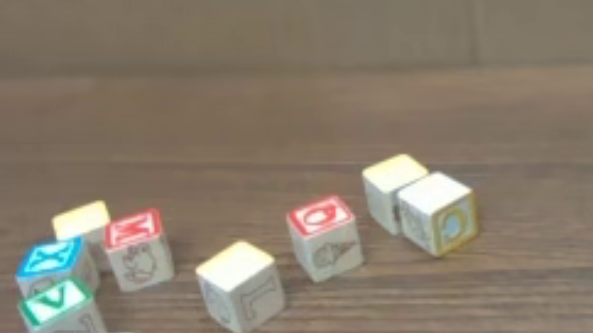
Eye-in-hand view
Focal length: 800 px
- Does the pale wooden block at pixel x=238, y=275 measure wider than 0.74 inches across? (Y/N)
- Y
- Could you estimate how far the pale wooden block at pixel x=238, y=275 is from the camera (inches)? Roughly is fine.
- Close to 15 inches.
